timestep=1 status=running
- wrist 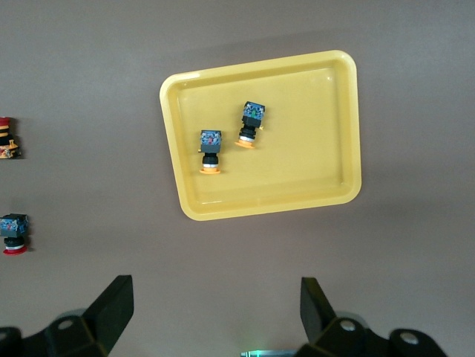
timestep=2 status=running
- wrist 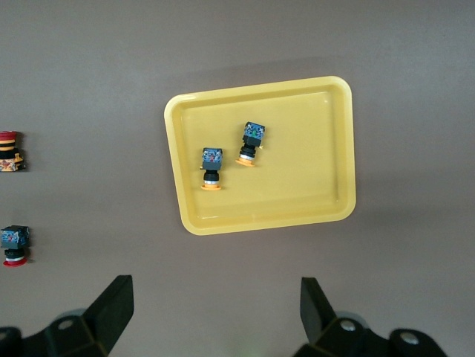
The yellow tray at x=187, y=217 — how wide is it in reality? 34 centimeters wide.
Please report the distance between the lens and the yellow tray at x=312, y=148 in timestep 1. Somewhere near 53 centimeters.
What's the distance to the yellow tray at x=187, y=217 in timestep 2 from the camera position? Looks like 55 centimeters.
